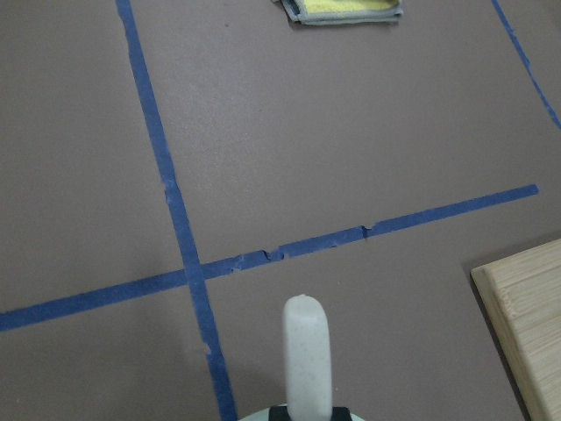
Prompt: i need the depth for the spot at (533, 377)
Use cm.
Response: Approximately 29 centimetres.

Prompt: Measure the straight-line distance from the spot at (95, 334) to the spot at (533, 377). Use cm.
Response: That's roughly 29 centimetres.

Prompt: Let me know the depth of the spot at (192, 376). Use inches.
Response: Around 9 inches.

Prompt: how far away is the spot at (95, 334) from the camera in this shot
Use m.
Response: Roughly 0.22 metres.

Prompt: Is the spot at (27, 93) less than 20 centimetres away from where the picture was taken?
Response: No.

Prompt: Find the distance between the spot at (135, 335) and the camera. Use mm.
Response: 226 millimetres or so.

